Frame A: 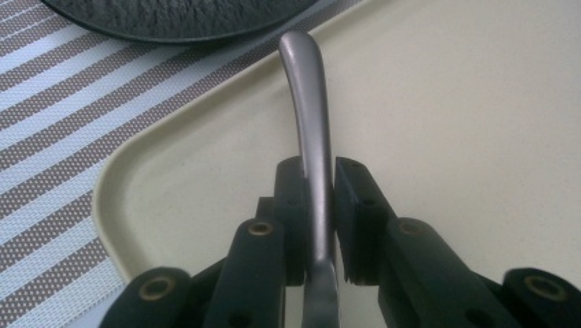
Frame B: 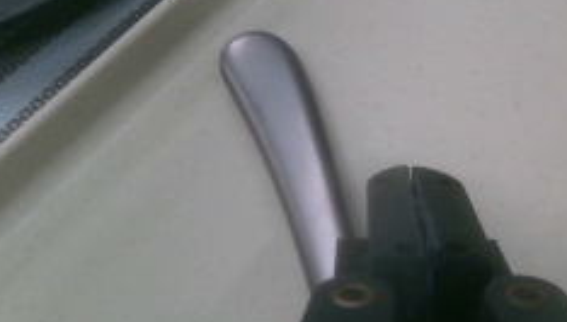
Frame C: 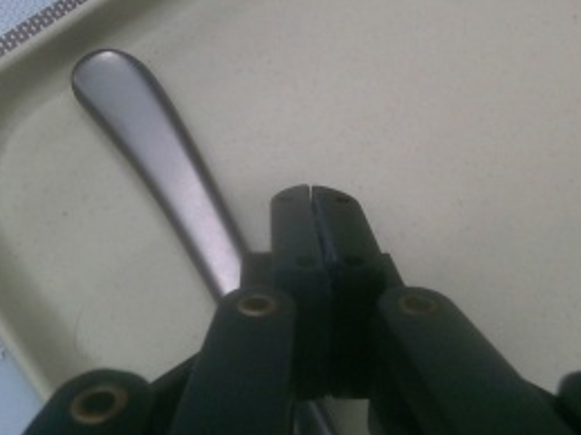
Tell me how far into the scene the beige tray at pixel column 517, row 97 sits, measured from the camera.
13.0 centimetres

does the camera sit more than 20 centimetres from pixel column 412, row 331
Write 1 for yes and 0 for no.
0

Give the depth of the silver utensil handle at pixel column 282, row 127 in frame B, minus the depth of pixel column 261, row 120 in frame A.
-3.5 centimetres

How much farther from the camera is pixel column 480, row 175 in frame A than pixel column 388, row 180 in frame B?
6.5 centimetres

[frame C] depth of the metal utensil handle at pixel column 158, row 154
11.6 centimetres

